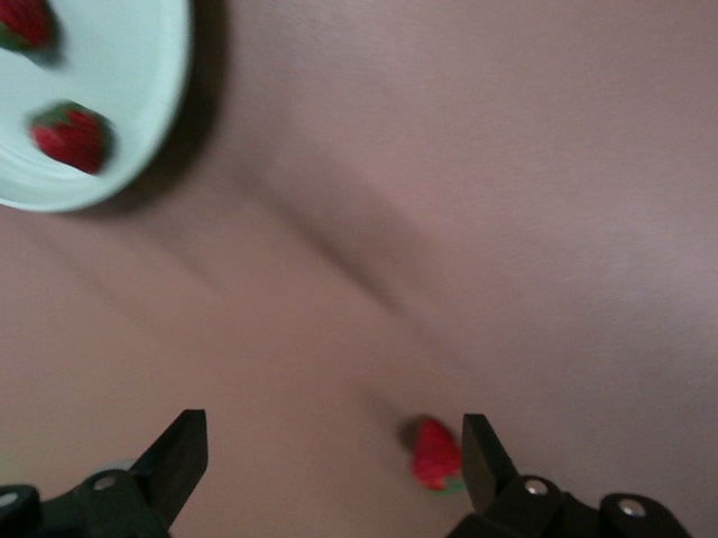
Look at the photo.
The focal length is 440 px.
To bring the jaws onto the red strawberry @ 438,454 vertically in the wrist view, the gripper should travel 44 millimeters down.
In this camera frame, the fingers aim at the pale mint-green plate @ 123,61 once they move up.
The approach-axis offset between the TCP and the red strawberry @ 438,454 is 71 millimeters.
